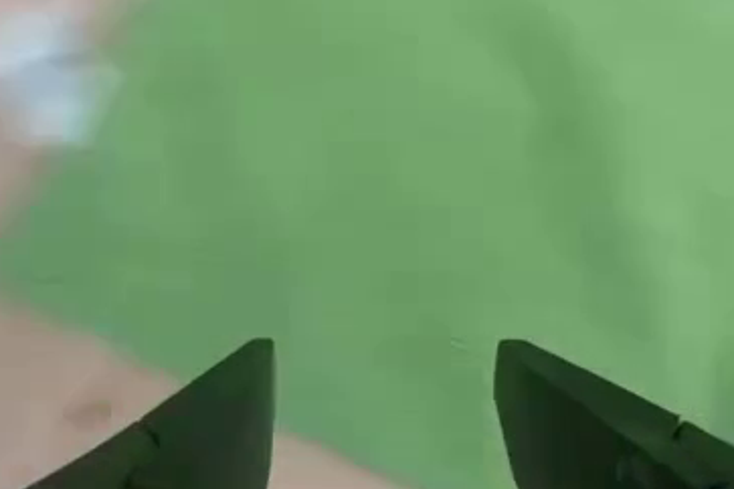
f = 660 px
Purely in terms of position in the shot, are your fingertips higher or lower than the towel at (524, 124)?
lower

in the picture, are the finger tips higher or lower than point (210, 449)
higher

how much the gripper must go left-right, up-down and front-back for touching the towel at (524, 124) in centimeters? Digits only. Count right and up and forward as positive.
[4.4, 2.5, 8.3]

